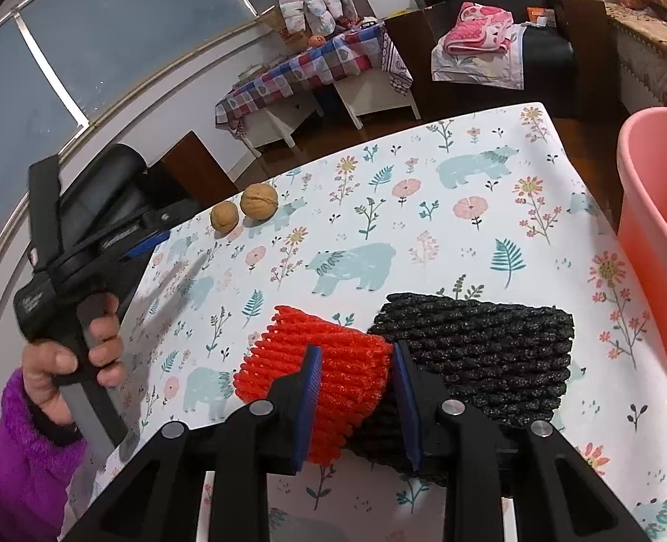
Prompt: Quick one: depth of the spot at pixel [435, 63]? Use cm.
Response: Approximately 92.0 centimetres.

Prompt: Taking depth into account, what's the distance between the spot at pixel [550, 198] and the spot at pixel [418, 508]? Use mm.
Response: 182 millimetres

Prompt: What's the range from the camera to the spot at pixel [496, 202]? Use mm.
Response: 168 millimetres.

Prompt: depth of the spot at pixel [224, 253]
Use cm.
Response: Roughly 29.1 centimetres from the viewpoint.

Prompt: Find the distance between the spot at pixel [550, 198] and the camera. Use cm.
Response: Around 14.4 centimetres.

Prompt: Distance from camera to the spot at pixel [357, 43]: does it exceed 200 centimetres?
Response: Nope.

